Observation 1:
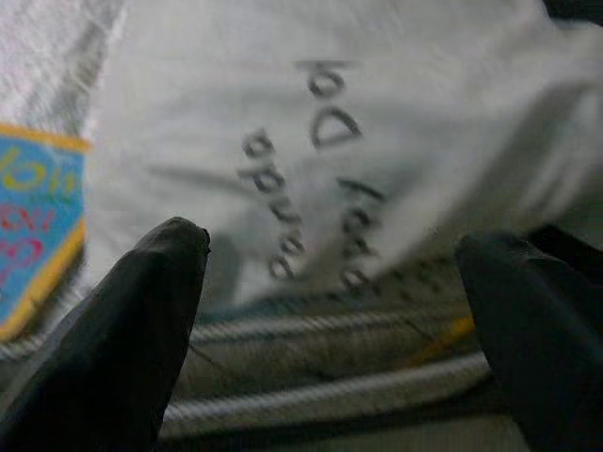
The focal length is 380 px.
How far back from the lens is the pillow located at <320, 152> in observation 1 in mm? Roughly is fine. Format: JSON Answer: {"answer_mm": 190}
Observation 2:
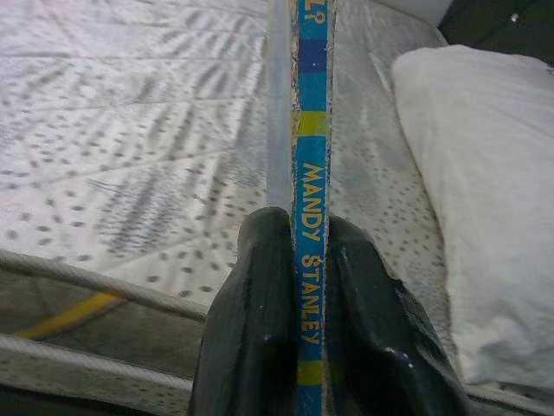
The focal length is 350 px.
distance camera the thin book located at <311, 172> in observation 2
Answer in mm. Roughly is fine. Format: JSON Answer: {"answer_mm": 71}
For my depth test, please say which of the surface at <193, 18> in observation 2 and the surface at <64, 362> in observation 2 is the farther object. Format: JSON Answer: {"answer": "surface at <193, 18> in observation 2"}
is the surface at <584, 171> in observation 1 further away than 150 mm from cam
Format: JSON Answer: {"answer": true}
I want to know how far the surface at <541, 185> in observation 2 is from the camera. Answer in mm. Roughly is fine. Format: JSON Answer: {"answer_mm": 367}
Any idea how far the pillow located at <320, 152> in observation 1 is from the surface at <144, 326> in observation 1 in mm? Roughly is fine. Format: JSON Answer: {"answer_mm": 140}
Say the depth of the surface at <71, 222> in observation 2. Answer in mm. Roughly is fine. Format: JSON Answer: {"answer_mm": 288}
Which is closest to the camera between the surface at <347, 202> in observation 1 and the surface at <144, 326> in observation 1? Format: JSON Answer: {"answer": "surface at <144, 326> in observation 1"}
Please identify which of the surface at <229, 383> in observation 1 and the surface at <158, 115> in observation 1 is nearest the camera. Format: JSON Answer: {"answer": "surface at <158, 115> in observation 1"}
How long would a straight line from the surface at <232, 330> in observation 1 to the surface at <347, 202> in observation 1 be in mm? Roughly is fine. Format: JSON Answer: {"answer_mm": 124}
